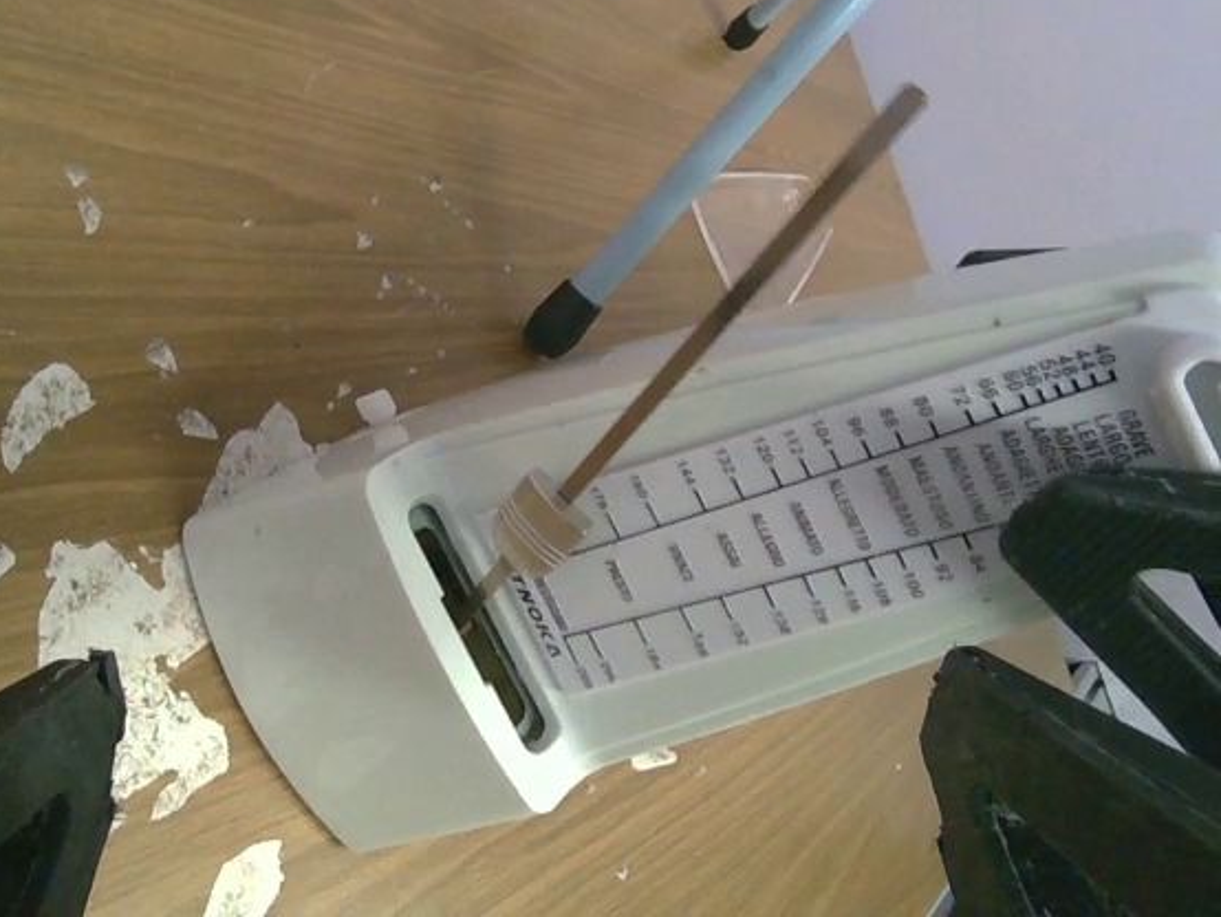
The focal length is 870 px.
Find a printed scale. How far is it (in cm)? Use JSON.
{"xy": [787, 547], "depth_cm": 16.0}
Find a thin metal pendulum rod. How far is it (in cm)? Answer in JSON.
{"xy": [474, 602], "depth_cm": 17.7}
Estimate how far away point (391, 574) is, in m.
0.170
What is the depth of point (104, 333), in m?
0.207
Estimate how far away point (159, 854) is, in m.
0.182
